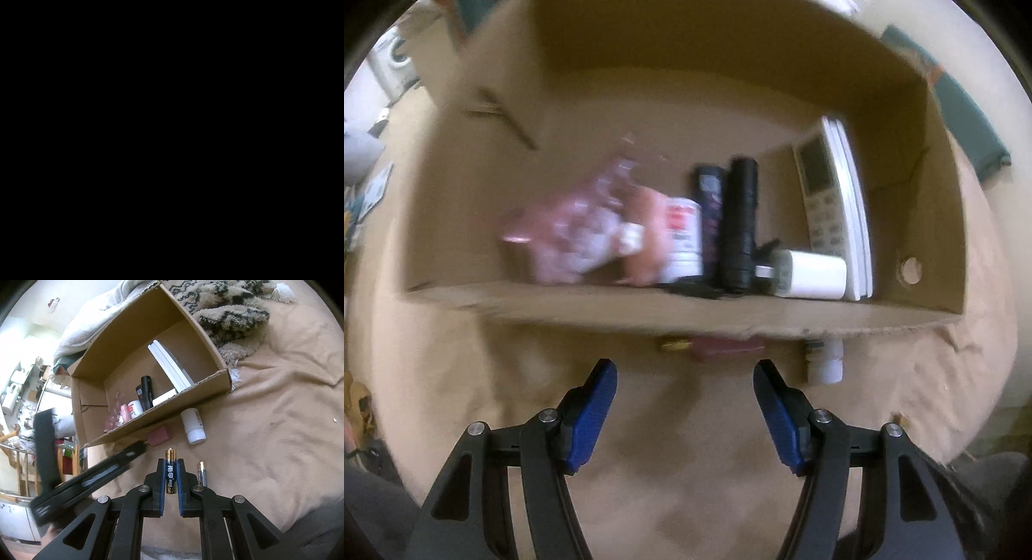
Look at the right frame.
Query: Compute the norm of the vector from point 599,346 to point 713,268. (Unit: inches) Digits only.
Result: 3.1
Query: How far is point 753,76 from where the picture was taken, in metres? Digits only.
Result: 0.154
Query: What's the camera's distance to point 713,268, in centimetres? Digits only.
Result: 15.3
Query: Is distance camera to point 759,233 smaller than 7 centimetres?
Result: No.
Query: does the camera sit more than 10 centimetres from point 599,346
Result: Yes.
